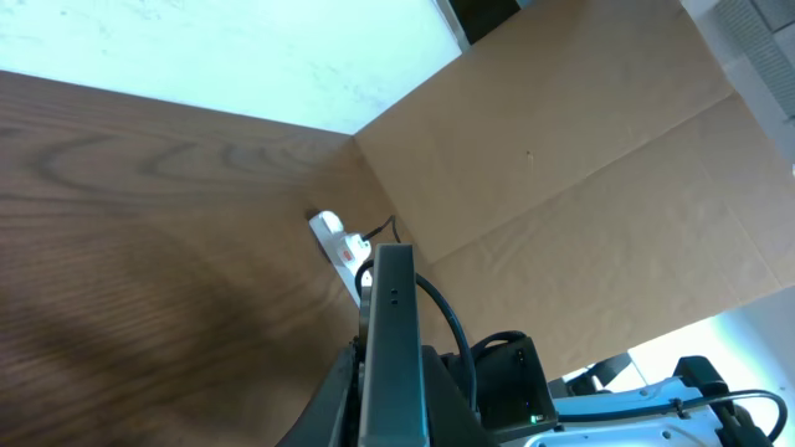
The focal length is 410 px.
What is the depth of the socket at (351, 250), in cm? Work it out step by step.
True size: about 7.3 cm
Edge pixels: (332, 263), (369, 240)
Size in the image = sqrt((369 - 332)^2 + (263 - 240)^2) = 44 px
Distance = focal length * true size / size in the image = 410 * 7.3 / 44 = 68.0 cm
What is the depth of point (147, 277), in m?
0.384
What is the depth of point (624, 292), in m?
0.932
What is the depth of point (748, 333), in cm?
287.3
